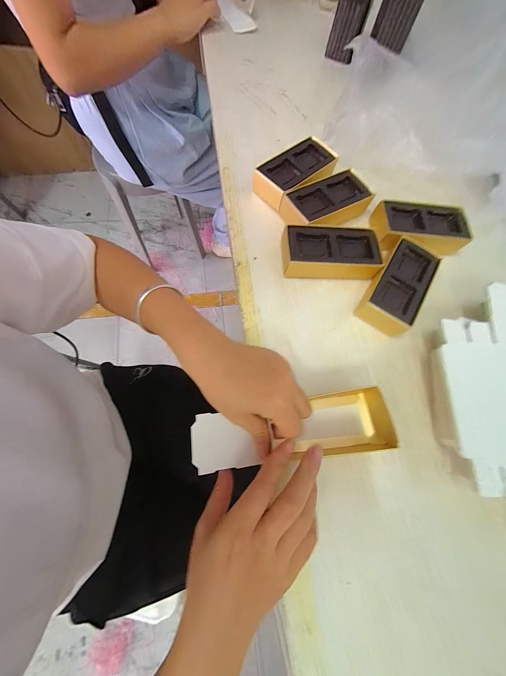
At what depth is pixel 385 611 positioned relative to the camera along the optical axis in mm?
192

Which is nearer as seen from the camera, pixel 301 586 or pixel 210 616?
pixel 210 616

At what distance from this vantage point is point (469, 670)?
7.31 inches

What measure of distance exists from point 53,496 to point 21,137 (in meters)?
1.709

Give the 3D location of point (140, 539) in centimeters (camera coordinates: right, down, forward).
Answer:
(-17.0, 30.5, 34.3)

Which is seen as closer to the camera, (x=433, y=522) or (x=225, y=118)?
(x=433, y=522)

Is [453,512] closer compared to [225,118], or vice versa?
[453,512]

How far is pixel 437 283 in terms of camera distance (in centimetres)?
29.5

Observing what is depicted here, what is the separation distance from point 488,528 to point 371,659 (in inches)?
6.16

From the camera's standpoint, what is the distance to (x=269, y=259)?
292 millimetres

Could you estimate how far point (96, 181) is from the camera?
121.4 centimetres

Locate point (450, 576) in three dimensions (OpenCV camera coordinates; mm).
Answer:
(180, 217, 207)

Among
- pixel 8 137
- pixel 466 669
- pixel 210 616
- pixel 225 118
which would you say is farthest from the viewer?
pixel 8 137

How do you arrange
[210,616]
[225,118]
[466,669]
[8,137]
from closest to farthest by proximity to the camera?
[210,616] → [466,669] → [225,118] → [8,137]

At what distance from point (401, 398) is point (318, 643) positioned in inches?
8.62

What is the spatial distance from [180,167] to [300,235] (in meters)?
0.567

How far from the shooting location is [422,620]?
0.194 metres

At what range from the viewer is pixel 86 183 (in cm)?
123.0

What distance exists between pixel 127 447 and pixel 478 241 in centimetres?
58.0

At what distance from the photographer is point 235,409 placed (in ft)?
0.610

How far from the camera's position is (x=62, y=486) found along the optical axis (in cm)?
21.7

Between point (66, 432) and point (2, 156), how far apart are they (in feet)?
5.670

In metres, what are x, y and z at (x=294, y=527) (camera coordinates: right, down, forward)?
(0.030, 0.135, 0.161)
